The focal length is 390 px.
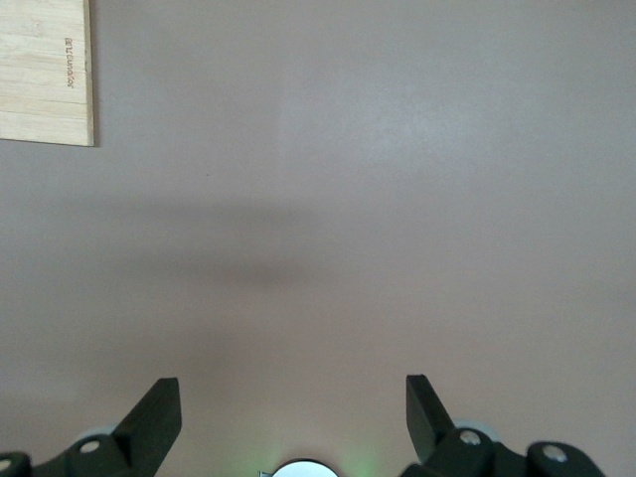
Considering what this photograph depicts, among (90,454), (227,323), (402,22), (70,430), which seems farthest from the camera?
(70,430)

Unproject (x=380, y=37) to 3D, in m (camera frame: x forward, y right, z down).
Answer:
(0.565, 0.088, -0.300)

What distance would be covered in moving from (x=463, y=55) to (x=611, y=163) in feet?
0.941

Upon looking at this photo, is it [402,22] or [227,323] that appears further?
[227,323]

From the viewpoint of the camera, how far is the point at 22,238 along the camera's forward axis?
2.127 ft

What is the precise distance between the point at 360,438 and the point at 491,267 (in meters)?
0.391

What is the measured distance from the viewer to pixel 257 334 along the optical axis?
67.1cm

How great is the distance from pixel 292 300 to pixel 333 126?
293mm

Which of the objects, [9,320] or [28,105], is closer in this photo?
[28,105]

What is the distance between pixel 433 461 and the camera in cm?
9.8

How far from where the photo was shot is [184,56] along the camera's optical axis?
0.581 m

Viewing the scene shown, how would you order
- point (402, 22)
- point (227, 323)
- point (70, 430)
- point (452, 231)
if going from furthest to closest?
point (70, 430) > point (227, 323) > point (452, 231) > point (402, 22)

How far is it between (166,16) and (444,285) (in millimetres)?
605

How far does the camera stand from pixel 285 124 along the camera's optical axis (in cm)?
59.7

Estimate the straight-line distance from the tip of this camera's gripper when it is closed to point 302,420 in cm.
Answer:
60.5

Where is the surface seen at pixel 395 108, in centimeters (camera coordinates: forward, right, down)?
(58.6, 11.4, -20.0)

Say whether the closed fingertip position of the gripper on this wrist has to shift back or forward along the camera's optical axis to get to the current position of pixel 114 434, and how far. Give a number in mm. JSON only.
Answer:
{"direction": "back", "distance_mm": 49}

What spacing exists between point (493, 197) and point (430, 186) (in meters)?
0.101

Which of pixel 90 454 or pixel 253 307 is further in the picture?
pixel 253 307

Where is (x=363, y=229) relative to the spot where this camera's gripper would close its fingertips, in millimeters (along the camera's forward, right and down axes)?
(463, 80, -78)

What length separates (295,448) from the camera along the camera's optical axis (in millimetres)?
716

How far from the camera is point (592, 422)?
2.245 feet

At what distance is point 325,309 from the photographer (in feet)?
2.157

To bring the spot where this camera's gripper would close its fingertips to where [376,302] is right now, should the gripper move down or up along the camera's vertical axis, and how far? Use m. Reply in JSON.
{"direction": "down", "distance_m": 0.046}

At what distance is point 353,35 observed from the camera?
22.28 inches

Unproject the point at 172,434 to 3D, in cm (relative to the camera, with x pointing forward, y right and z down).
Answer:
(14.2, -5.5, 7.3)

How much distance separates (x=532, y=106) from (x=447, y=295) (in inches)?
12.65
